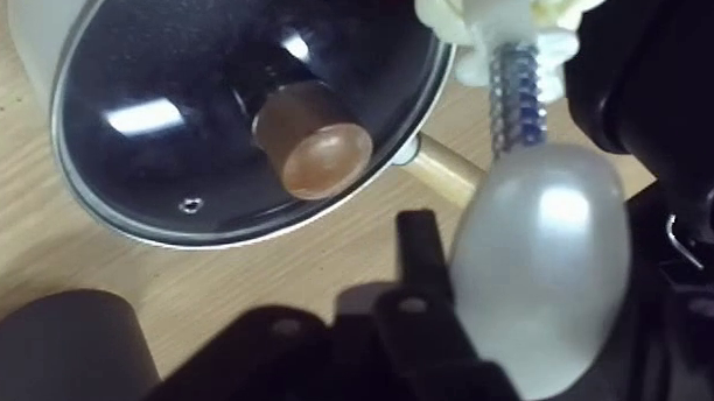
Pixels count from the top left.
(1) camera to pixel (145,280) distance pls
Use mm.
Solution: 514 mm
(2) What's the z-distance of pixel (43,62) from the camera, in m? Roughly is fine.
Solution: 0.30 m
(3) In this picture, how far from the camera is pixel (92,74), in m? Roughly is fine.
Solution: 0.30 m
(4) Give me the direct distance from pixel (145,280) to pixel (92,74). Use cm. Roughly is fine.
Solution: 24 cm
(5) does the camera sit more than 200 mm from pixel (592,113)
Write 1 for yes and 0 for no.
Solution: 1
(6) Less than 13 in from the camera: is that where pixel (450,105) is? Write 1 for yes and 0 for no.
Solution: 0
